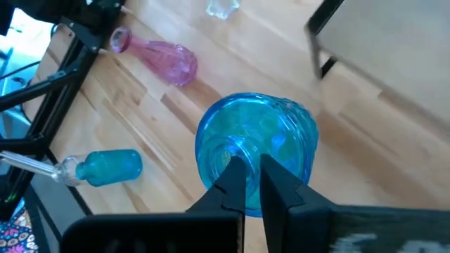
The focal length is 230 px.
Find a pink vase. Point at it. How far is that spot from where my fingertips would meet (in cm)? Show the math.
Where the fingertips would meet: at (251, 165), depth ~ 10.9 cm
Pink vase: at (166, 57), depth ~ 37.2 cm
Forward = object depth - fingertip depth = 37.2 - 10.9 = 26.3 cm
Right of the fingertips ~ -11.4 cm
Down from the fingertips ~ -13.2 cm
Straight-line distance = sqrt(forward**2 + right**2 + down**2) = sqrt(26.3**2 + (-11.4)**2 + (-13.2)**2) = 31.6 cm
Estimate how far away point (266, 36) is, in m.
0.369
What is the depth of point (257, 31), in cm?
37.5
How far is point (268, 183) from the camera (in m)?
0.078
